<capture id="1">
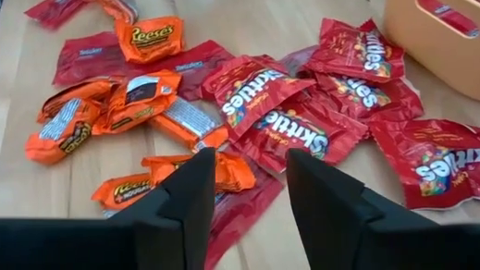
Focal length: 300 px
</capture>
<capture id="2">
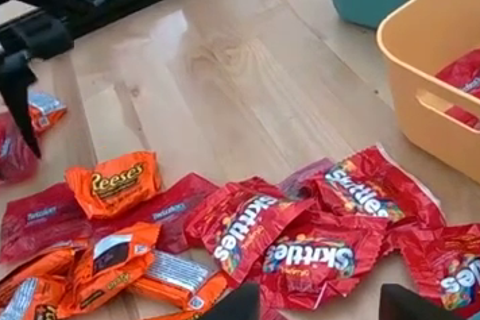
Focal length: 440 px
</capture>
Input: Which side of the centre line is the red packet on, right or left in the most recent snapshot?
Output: left
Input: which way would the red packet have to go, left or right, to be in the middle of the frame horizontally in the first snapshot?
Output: left
